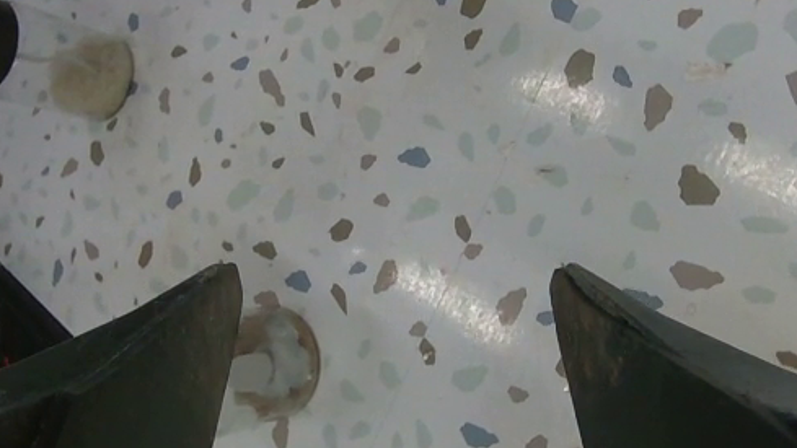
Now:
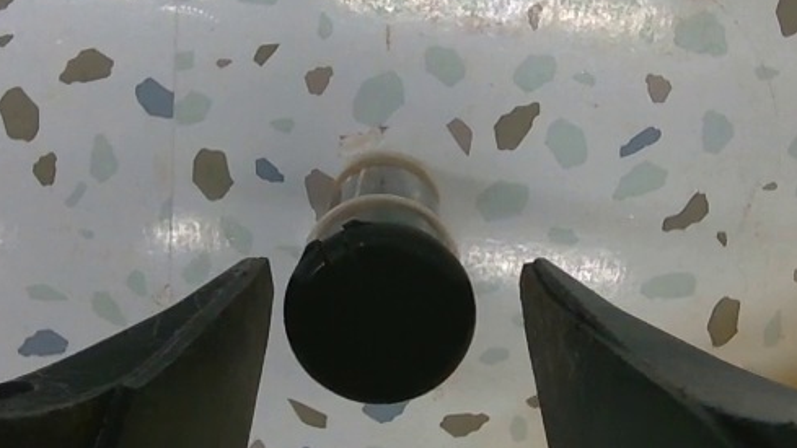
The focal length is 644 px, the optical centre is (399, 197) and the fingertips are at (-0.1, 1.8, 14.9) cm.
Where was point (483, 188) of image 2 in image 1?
out of view
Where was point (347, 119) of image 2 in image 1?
[700, 52]
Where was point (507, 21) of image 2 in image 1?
out of view
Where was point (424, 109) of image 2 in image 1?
[770, 58]
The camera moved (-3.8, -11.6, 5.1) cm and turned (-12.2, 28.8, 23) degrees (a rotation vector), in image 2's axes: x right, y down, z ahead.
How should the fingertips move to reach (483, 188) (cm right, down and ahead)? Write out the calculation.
Same point in image 1: out of view, so can't triangulate
Estimated depth ~ 23.5 cm
Right of the camera = (x - centre x) * depth / focal length = (483 - 399) * 23.5 / 644 = 3.1 cm
Down from the camera = (y - centre y) * depth / focal length = (188 - 197) * 23.5 / 644 = -0.3 cm
From the fingertips = (right, down, depth) - fingertips = (3.1, -0.3, 23.5) - (-0.1, 1.8, 14.9) = (3.2, -2.1, 8.6) cm
Is that point where the fingertips would close? no
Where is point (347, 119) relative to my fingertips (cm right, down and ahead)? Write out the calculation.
Same point in image 1: (700, 52)
Lens distortion: small
Corrected for the turn = (700, 52) rotated by (12.2, -28.8, -23) degrees = (266, -129)
Parallax in y = -129 - 119 = -248 px
Pixels from centre = -129 - 197 = -326 px
Depth = (focal length * move down - pixels from centre * move ahead) / parallax = (644 * (-11.6) - (-326) * 5.1) / (-248) = (-7470.4 - (-1662.6)) / (-248) = -5807.8 / (-248) = 23.4 cm
Right of the camera = (x - centre x) * depth / focal length = (347 - 399) * 23.4 / 644 = -1.9 cm
Down from the camera = (y - centre y) * depth / focal length = (119 - 197) * 23.4 / 644 = -2.8 cm
From the fingertips = (right, down, depth) - fingertips = (-1.9, -2.8, 23.4) - (-0.1, 1.8, 14.9) = (-1.8, -4.6, 8.5) cm
Is that point where the fingertips would close? no
